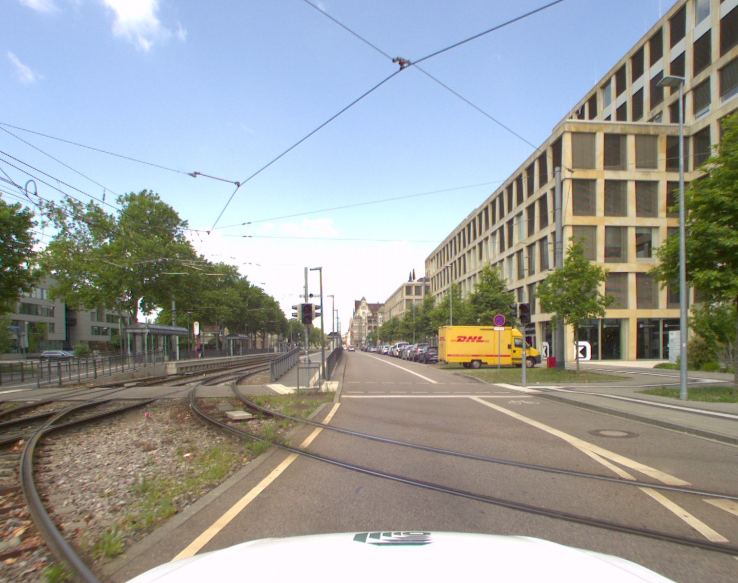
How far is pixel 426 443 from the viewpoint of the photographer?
650cm

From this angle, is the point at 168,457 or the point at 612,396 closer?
the point at 168,457

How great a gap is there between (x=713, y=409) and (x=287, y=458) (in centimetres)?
829

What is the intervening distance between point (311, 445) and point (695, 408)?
7577mm

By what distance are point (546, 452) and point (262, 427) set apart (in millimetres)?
4869

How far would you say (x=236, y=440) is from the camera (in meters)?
7.08

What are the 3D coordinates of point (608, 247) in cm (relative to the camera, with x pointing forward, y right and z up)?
(3855, 1963, 346)

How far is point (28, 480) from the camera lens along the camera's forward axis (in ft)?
17.5

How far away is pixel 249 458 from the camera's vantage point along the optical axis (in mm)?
5860

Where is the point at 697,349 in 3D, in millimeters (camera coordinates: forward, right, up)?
(23504, 16911, -2937)

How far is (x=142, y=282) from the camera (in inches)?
2112

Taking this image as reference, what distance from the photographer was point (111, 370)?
25.7 m

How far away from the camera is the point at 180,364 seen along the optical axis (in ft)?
107

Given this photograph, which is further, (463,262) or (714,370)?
(463,262)

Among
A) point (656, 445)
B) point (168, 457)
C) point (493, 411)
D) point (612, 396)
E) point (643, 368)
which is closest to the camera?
point (656, 445)

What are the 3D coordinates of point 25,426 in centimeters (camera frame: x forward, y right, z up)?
(1018, -737, -289)

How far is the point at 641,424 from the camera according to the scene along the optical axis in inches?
307

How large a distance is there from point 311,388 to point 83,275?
45917 millimetres

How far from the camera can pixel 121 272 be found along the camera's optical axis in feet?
160

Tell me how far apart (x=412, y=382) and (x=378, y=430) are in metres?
9.07

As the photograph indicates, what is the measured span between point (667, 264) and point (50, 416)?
17.0 meters

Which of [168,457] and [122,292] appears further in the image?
[122,292]

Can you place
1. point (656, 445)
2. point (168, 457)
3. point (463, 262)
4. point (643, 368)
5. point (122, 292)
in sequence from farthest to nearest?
point (463, 262)
point (122, 292)
point (643, 368)
point (168, 457)
point (656, 445)
